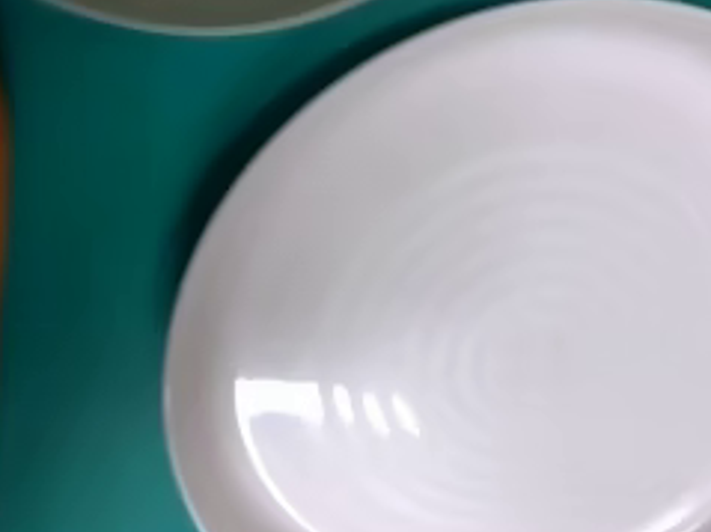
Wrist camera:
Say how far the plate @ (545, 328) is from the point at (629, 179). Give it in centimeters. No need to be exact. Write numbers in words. four centimetres
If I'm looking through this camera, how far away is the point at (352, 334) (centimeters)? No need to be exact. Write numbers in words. twenty-four centimetres
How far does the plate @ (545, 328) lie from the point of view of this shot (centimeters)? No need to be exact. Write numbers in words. twenty-four centimetres
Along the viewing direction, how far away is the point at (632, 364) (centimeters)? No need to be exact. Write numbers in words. twenty-five centimetres
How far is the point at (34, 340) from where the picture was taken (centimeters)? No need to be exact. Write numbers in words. twenty-three centimetres
